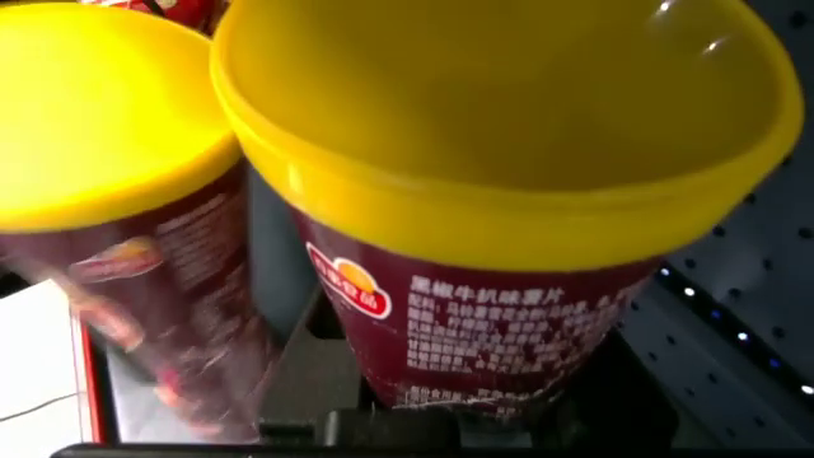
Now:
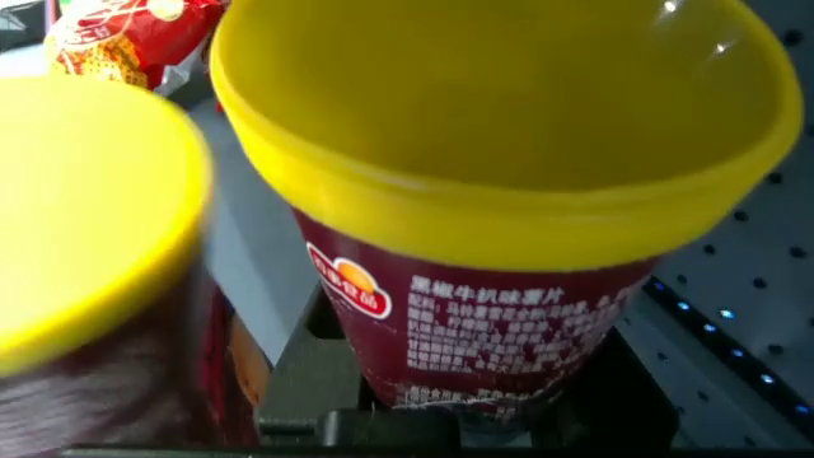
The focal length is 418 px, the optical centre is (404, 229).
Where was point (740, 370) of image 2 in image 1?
[747, 351]
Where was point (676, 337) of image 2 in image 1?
[683, 320]
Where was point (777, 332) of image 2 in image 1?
[783, 312]
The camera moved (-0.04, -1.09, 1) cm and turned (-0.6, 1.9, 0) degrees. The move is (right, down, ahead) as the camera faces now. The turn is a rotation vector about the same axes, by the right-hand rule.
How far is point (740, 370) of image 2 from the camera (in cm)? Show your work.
Same point in image 1: (747, 351)
Lens distortion: small
With the camera's turn undone = (747, 351) rotated by (0.6, -1.9, 0) degrees = (723, 343)
Disparity in y = 343 - 370 = -27 px
Pixels from centre = 343 - 229 = 114 px
Depth = (focal length * move down - pixels from centre * move ahead) / disparity = (418 * (-1.09) - 114 * 1) / (-27) = (-455.62 - 114) / (-27) = -569.62 / (-27) = 21.1 cm
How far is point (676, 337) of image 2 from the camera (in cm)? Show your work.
Same point in image 1: (683, 320)
Lens distortion: small
With the camera's turn undone = (683, 320) rotated by (0.6, -1.9, 0) degrees = (663, 314)
Disparity in y = 314 - 337 = -23 px
Pixels from centre = 314 - 229 = 85 px
Depth = (focal length * move down - pixels from centre * move ahead) / disparity = (418 * (-1.09) - 85 * 1) / (-23) = (-455.62 - 85) / (-23) = -540.62 / (-23) = 23.5 cm
